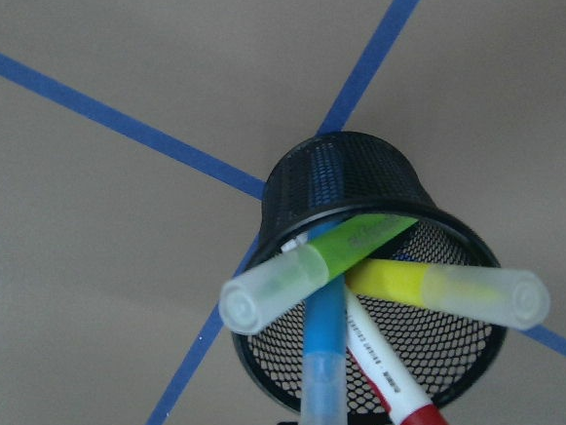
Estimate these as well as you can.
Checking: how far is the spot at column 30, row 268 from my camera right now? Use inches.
Looks like 10.0 inches.
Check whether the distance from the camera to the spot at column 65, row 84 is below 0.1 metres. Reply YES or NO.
NO
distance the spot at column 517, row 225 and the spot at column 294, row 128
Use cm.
It comes to 12.8 centimetres.
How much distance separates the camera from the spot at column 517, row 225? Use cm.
It's 23.5 centimetres away.
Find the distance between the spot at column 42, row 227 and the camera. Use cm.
24.3 centimetres.
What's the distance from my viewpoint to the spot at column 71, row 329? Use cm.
Looks like 27.2 centimetres.
